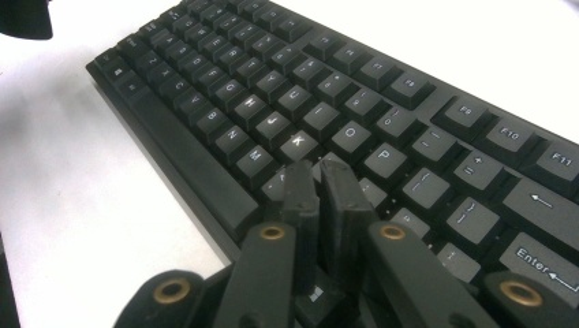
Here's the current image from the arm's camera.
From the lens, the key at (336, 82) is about 15.2 cm away.
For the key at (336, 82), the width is 1.7 cm.
